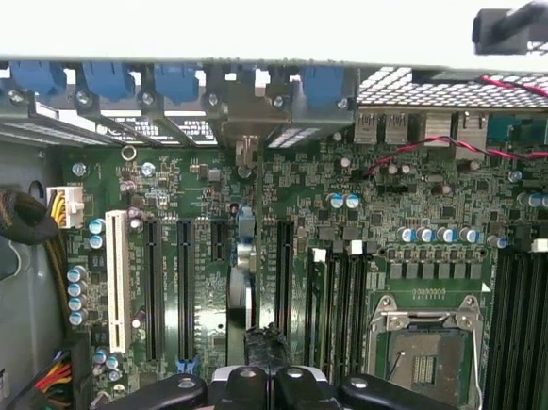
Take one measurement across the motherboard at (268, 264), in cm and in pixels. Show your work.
Real size ≈ 27.6 cm
Endpoints: (68, 255), (498, 275)
Size in the image = √((498 − 68)² + (275 − 255)²) = 430 px
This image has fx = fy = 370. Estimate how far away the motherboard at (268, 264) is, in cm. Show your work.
Distance = focal length × real size ÷ size in the image = 370 × 27.6 ÷ 430 = 23.7 cm
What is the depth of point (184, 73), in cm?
10.4
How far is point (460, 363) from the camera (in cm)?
24.6
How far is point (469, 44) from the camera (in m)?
0.078
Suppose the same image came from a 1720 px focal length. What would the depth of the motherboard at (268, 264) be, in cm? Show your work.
Distance = focal length × real size ÷ size in the image = 1720 × 27.6 ÷ 430 = 110.4 cm
